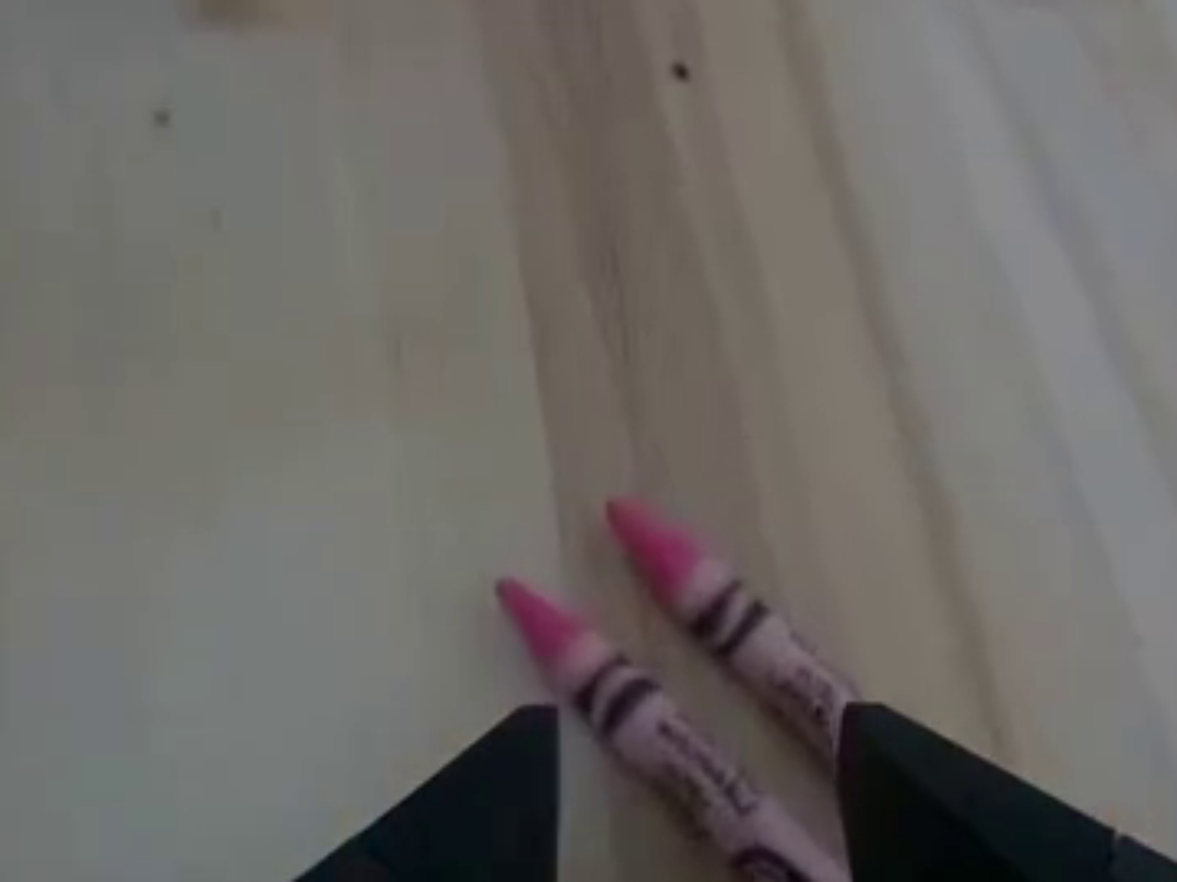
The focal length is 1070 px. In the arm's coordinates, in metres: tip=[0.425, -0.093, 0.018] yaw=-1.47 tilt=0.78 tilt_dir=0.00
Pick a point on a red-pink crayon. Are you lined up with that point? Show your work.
Red-pink crayon: at (686, 575)
Going straight down, the gripper lands at: (684, 777)
Offset right in the image ≈ 0.000 m
Offset up in the image ≈ 0.024 m
Image right, in the arm's axes = (cos(yaw), sin(yaw)) = (cos(-1.47), sin(-1.47)) = (0.101, -0.995)
Image up, in the arm's axes = (-sin(yaw), cos(yaw)) = (0.995, 0.101)
Move = offset right · image right + offset up · image up = 0.000 · (0.101, -0.995) + 0.024 · (0.995, 0.101) = (0.024, 0.002) m
New position = tip + move = (0.425, -0.093) + (0.024, 0.002) = (0.449, -0.091) m
Distance to move = √(0.024² + 0.002²) = 0.024 m
Lined up (within 0.02 m)? 0.024 ≥ 0.02, so no
